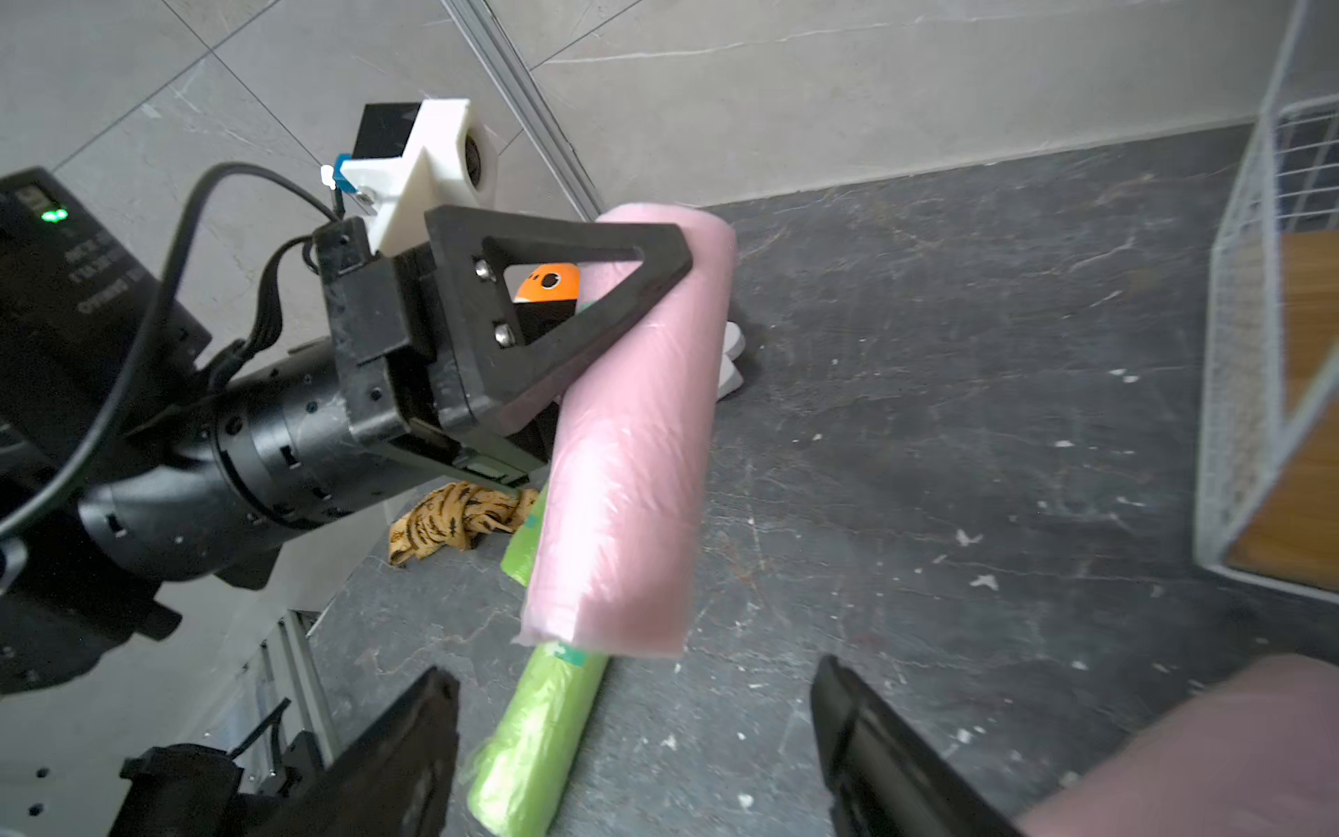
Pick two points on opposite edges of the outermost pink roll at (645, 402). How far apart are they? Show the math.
Real span ≈ 12.7 cm
Edges: (599, 651), (682, 207)
Span in the image = √((682 - 599)² + (651 - 207)²) = 452 px
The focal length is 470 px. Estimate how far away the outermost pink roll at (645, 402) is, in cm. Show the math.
Distance from the camera = focal length × real span / span in the image = 470 × 12.7 / 452 = 13.2 cm
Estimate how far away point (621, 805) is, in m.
0.282
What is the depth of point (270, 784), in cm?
42.4
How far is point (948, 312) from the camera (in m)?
0.351
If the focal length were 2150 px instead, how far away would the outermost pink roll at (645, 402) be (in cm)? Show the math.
Distance from the camera = focal length × real span / span in the image = 2150 × 12.7 / 452 = 60.4 cm
